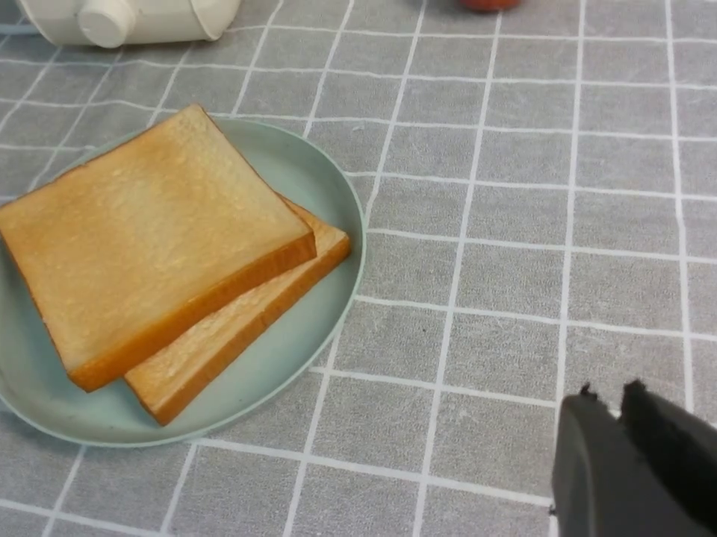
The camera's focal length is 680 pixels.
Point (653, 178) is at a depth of 13.2 in.
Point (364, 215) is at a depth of 13.4 in.
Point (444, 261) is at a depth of 12.6 in.
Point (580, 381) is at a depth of 10.9 in.
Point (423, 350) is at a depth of 11.5 in.
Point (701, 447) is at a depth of 3.6 in.
